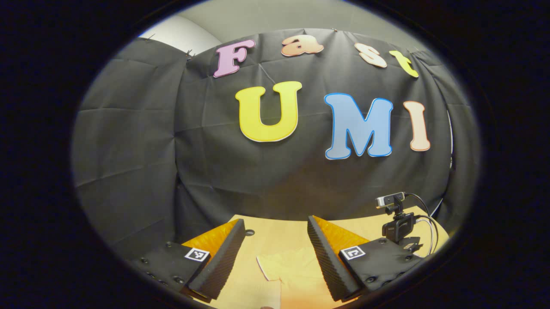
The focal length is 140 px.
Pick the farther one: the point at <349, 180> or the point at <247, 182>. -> point at <247, 182>
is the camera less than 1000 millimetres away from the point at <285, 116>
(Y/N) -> Y
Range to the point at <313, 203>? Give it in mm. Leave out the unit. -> 645
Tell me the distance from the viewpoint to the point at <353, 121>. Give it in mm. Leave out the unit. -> 554
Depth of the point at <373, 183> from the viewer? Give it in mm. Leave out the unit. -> 563
